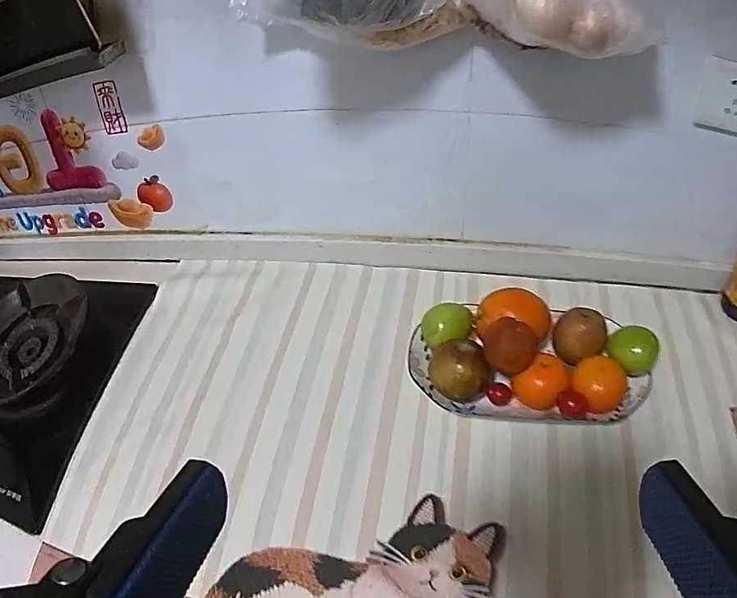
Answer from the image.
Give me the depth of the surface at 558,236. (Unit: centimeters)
~61.3cm
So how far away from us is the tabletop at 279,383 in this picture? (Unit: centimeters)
~56.4cm
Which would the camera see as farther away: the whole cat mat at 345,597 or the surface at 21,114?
the surface at 21,114
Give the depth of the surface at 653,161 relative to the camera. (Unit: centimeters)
~50.5cm
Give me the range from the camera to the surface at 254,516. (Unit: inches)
~17.7in
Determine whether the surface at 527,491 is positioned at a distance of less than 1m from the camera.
yep
